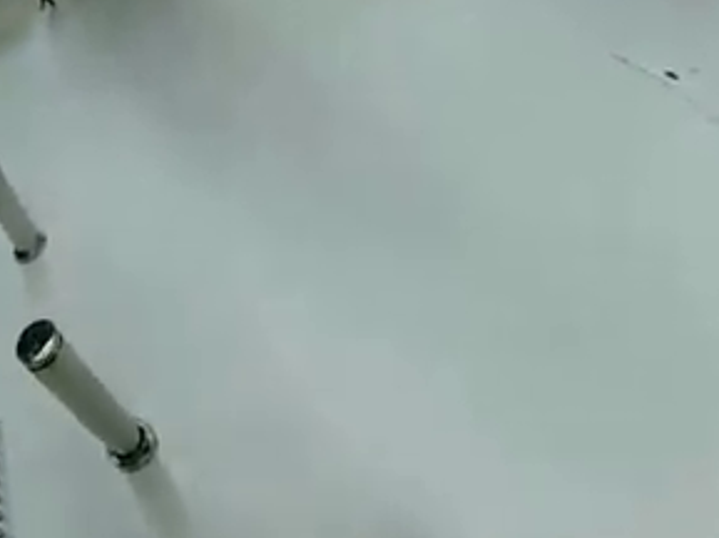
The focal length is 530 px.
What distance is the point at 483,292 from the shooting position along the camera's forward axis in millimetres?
180

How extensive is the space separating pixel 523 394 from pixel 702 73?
1.081 feet

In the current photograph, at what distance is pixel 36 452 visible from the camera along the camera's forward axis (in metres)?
0.14

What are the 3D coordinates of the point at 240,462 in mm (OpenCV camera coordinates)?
(-35, 54, 142)

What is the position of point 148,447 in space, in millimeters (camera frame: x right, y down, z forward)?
(-64, 51, 142)

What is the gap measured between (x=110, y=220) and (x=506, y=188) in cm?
17.1

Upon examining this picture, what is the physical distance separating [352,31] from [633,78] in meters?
0.19

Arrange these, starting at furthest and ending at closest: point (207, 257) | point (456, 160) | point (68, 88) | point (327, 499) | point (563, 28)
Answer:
point (563, 28) → point (68, 88) → point (456, 160) → point (207, 257) → point (327, 499)

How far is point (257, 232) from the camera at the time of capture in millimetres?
203

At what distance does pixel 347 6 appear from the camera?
1.201 feet

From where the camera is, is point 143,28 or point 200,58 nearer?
point 200,58

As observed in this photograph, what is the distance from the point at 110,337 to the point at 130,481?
5.5 centimetres

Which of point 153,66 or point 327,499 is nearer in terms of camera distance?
point 327,499

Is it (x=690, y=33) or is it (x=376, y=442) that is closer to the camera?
(x=376, y=442)

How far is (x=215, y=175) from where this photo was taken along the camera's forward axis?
229 millimetres

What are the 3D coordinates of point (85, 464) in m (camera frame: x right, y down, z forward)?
(-0.087, 0.057, 0.141)

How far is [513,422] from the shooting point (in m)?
0.15

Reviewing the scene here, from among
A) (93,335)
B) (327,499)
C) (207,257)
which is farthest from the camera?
(207,257)

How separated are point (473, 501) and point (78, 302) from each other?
0.16 metres

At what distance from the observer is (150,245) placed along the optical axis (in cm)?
20.2

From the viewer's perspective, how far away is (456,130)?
24.7cm

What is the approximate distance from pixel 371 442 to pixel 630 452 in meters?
0.08

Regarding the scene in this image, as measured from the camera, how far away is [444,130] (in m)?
0.25
